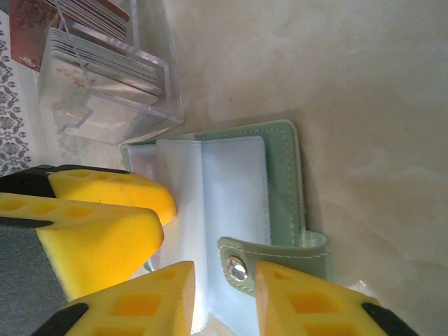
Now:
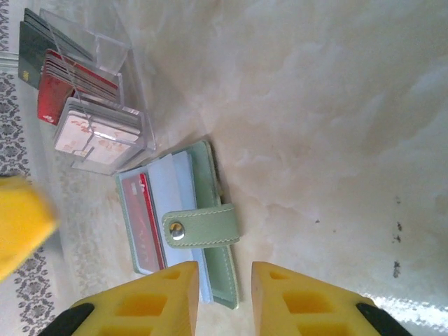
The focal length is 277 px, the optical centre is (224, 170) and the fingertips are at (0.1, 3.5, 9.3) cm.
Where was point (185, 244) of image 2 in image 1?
[249, 289]
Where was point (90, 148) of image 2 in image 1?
[88, 111]
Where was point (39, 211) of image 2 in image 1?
out of view
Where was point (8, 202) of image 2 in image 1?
out of view
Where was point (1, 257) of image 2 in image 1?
out of view
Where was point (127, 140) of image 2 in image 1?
[140, 103]
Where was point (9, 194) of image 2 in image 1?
out of view
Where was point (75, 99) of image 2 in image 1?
[62, 31]
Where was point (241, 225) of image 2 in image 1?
[340, 271]
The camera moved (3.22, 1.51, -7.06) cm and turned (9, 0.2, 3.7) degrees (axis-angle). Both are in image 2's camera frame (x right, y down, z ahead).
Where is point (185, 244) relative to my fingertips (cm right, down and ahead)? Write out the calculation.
Same point in image 1: (249, 289)
Lens distortion: small
Without the rotation = (249, 289) rotated by (-9, -0.2, -3.7) degrees = (260, 343)
Parallax in y = 343 − 244 = 99 px
Pixels from centre = 343 − 170 = 173 px
Depth = (focal length × move down − pixels from centre × move ahead) / parallax = (277 × 1.51 − 173 × (-7.06)) / 99 = (418.27 − (-1221.38)) / 99 = 1639.65 / 99 = 16.6 cm
Right of the camera = (x − centre x) × depth / focal length = (185 − 224) × 16.6 / 277 = -2.3 cm
Down from the camera = (y − centre y) × depth / focal length = (244 − 170) × 16.6 / 277 = 4.4 cm
Offset = (right, down, depth) − fingertips = (-2.3, 4.4, 16.6) − (0.1, 3.5, 9.3) = (-2.4, 0.9, 7.3) cm
Between the fingers? no
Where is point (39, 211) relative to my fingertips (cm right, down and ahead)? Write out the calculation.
Same point in image 1: out of view, so can't triangulate
Estimated depth ≈ 11.2 cm
Right of the camera = (x − centre x) × depth / focal length = (39 − 224) × 11.2 / 277 = -7.5 cm
Down from the camera = (y − centre y) × depth / focal length = (211 − 170) × 11.2 / 277 = 1.7 cm
Offset = (right, down, depth) − fingertips = (-7.5, 1.7, 11.2) − (0.1, 3.5, 9.3) = (-7.6, -1.8, 1.9) cm
Between the fingers? no
